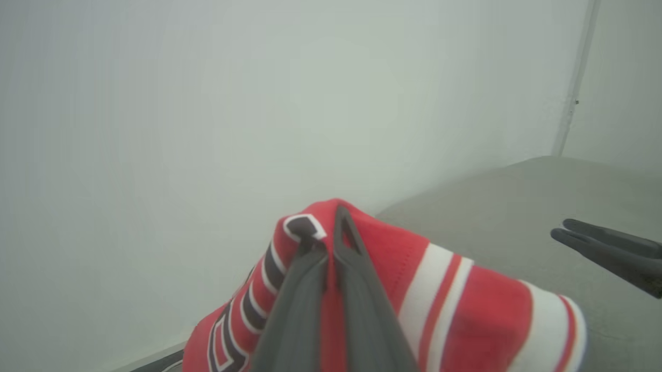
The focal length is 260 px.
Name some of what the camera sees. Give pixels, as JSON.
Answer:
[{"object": "jersey", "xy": [475, 307]}]

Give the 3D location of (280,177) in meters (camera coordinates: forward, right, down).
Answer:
(0.638, -0.118, -0.020)

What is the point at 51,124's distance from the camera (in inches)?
15.45

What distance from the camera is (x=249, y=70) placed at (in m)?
0.526

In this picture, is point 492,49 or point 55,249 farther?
point 492,49

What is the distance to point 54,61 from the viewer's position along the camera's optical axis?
0.374 m

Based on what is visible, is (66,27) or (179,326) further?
(179,326)

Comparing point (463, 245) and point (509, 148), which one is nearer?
point (463, 245)

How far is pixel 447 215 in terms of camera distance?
1.994 ft

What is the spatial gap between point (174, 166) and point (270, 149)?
19.5cm

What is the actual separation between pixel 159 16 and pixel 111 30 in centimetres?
7.5

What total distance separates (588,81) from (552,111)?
197 mm

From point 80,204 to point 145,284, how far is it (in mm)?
207

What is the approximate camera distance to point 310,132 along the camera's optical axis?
0.641 m

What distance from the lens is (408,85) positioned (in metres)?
0.751

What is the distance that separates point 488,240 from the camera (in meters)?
0.499

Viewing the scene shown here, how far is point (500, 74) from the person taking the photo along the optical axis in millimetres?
977

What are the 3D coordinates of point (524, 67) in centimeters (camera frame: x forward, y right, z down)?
(105.7, 80.7, -49.6)
